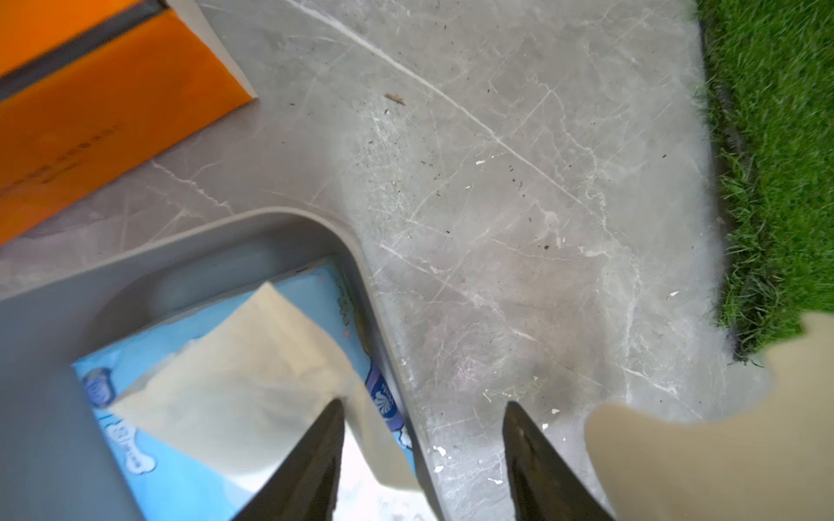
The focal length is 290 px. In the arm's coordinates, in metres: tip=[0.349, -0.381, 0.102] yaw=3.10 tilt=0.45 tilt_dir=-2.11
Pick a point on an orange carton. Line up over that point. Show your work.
Orange carton: at (120, 74)
Spot straight below the gripper: (386, 326)
Error right in the image ≈ -0.092 m
Error up in the image ≈ 0.104 m
Image right, in the arm's axes = (cos(yaw), sin(yaw)) = (cos(3.10), sin(3.10)) = (-0.999, 0.042)
Image up, in the arm's axes = (-sin(yaw), cos(yaw)) = (-0.042, -0.999)
Move = error right × image right + error up × image up = -0.092 × (-0.999, 0.042) + 0.104 × (-0.042, -0.999) = (0.088, -0.108) m
Target = tip + move = (0.349, -0.381) + (0.088, -0.108) = (0.437, -0.489) m
Length of the move = √(0.088² + (-0.108)²) = 0.139 m
Lined up to begin with (within 0.02 m)? 0.139 ≥ 0.02, so no
